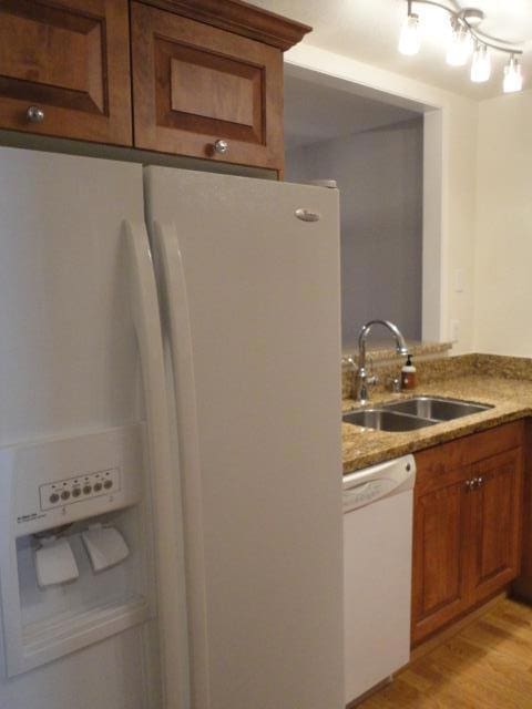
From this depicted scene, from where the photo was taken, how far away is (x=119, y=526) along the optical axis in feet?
3.53

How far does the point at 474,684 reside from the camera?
6.71ft

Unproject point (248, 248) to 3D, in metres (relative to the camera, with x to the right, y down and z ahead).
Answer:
(-0.03, -0.21, 1.16)

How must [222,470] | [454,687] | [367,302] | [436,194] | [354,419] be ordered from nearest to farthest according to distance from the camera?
[222,470] < [454,687] < [354,419] < [436,194] < [367,302]

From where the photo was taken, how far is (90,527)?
1.05 metres

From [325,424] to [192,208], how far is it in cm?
59

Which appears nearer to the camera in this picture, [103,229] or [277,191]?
[103,229]

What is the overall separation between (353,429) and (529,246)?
1.54 metres

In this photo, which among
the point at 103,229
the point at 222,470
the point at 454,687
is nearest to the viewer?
the point at 103,229

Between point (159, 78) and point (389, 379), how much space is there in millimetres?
1897

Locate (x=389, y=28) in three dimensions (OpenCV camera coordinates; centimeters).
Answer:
(44, -117, 208)

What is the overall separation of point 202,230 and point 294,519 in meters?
0.67

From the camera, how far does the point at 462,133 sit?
295 cm

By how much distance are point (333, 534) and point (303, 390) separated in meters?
0.38

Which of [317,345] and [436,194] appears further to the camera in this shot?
[436,194]

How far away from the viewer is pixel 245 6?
1.22m

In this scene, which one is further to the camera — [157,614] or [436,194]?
[436,194]

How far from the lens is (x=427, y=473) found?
200 cm

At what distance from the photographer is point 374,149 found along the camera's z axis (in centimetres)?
370

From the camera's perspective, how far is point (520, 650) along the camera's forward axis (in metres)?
2.22

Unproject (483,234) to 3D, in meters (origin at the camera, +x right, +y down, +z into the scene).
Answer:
(1.16, -0.64, 3.06)

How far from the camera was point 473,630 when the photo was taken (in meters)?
2.35

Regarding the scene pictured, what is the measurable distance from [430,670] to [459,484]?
689mm
